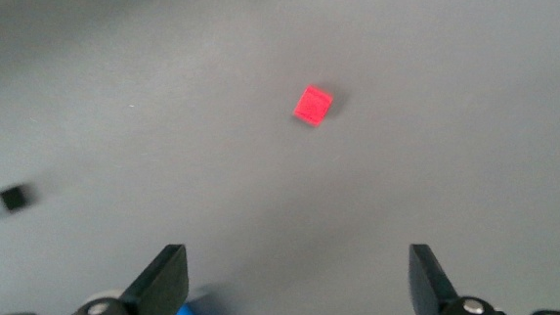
[INFO] true width of the red cube: 4 cm
